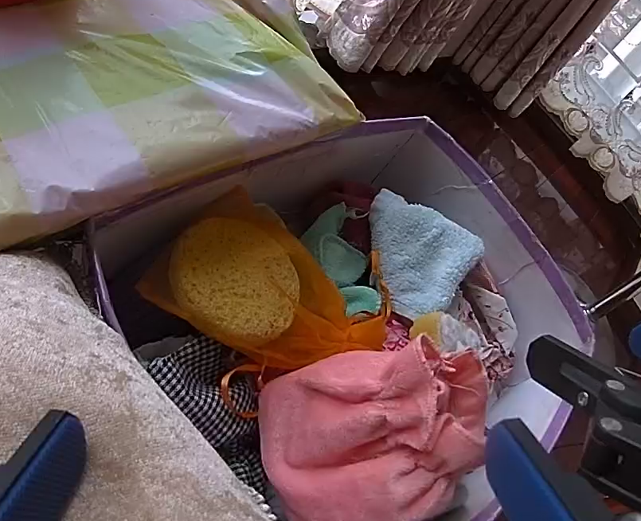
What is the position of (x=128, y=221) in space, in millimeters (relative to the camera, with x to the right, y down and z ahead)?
(-101, -21, 247)

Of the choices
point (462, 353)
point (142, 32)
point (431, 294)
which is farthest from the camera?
point (431, 294)

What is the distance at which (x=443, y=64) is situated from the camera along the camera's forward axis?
1.804 m

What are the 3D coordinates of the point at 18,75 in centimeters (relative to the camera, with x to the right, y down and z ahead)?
(-15.7, -10.1, 21.2)

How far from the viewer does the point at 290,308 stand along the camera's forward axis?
282 millimetres

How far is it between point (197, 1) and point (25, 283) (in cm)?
24.3

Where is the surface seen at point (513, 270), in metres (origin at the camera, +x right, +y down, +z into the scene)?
(0.165, 0.007, 0.398)

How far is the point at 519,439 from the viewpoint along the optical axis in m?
0.096

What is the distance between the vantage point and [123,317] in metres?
0.263

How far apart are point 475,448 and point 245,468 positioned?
125 mm

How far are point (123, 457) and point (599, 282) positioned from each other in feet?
6.246

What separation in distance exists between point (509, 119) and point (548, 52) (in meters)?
0.362

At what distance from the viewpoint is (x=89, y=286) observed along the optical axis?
204 millimetres

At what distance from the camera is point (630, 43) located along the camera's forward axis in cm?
164.3

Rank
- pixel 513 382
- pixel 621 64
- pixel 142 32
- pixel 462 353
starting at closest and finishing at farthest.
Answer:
pixel 462 353, pixel 142 32, pixel 513 382, pixel 621 64

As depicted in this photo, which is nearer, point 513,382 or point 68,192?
point 68,192

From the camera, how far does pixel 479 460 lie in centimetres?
21.9

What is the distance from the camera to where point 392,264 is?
363 mm

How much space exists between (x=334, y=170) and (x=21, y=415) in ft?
0.974

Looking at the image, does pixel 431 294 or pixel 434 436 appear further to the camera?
pixel 431 294

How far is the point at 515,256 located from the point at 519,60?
1611mm

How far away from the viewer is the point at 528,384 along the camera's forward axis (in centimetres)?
39.9

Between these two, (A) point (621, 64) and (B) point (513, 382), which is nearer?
(B) point (513, 382)
